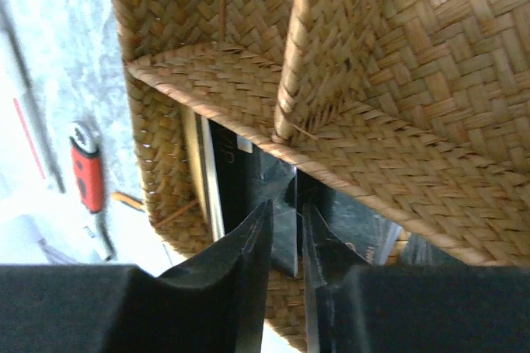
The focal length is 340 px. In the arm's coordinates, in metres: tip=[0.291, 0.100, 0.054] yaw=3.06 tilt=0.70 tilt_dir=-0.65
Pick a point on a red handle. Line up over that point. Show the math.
Red handle: at (86, 160)
Going straight down, the gripper lands at: (307, 192)
Error right in the image ≈ -0.278 m
Error up in the image ≈ -0.072 m (measured parallel to the ground, though from here the point appears above the landing spot)
Image right, in the arm's axes = (cos(yaw), sin(yaw)) = (cos(3.06), sin(3.06)) = (-0.997, 0.082)
Image up, in the arm's axes = (-sin(yaw), cos(yaw)) = (-0.082, -0.997)
Move = error right × image right + error up × image up = -0.278 × (-0.997, 0.082) + (-0.072) × (-0.082, -0.997) = (0.283, 0.049) m
New position = tip + move = (0.291, 0.100) + (0.283, 0.049) = (0.574, 0.149) m
Distance to move = √(0.283² + 0.049²) = 0.287 m
Lined up already (within 0.02 m)? 0.287 ≥ 0.02, so no
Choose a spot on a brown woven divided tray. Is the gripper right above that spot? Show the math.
Brown woven divided tray: at (423, 89)
Going straight down, the gripper lands at: (307, 192)
Error right in the image ≈ 0.038 m
Error up in the image ≈ 0.050 m
Image right, in the arm's axes = (cos(yaw), sin(yaw)) = (cos(3.06), sin(3.06)) = (-0.997, 0.082)
Image up, in the arm's axes = (-sin(yaw), cos(yaw)) = (-0.082, -0.997)
Move = error right × image right + error up × image up = 0.038 × (-0.997, 0.082) + 0.050 × (-0.082, -0.997) = (-0.042, -0.047) m
New position = tip + move = (0.291, 0.100) + (-0.042, -0.047) = (0.249, 0.053) m
Distance to move = √((-0.042)² + (-0.047)²) = 0.063 m
Lined up (within 0.02 m)? 0.063 ≥ 0.02, so no
